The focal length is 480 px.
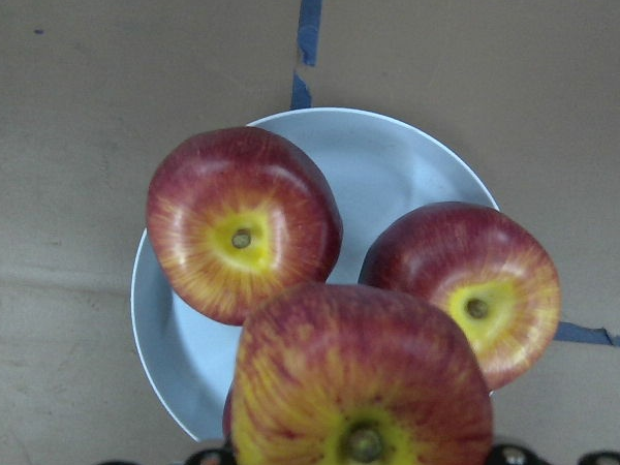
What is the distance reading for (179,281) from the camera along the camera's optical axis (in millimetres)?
170

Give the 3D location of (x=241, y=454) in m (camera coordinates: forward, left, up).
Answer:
(0.115, 0.017, -0.054)

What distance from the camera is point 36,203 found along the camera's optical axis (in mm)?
234

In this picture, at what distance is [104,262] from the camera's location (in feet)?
0.78

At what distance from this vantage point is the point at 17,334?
242mm

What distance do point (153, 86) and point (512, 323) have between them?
7.39 inches

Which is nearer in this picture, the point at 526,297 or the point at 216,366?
the point at 526,297

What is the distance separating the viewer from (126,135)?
0.756 ft

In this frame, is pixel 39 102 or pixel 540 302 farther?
pixel 39 102

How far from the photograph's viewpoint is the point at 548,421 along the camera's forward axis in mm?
258

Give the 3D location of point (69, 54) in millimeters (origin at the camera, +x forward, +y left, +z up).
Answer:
(225, 113, 84)

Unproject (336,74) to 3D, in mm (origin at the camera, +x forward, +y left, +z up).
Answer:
(229, -13, 75)

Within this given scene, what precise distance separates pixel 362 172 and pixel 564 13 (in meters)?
0.12

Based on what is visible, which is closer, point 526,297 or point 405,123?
point 526,297

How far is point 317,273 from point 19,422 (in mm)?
191

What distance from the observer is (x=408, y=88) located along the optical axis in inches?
9.10

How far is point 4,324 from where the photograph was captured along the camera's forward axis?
24.1cm

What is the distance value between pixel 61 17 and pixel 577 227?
27.0 cm

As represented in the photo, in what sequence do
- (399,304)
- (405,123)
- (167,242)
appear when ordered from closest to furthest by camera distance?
(399,304) < (167,242) < (405,123)

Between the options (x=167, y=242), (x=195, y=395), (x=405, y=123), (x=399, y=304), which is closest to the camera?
(x=399, y=304)

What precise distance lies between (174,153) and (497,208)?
0.466 feet

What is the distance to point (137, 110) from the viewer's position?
0.23m

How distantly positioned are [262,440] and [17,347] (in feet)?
0.62
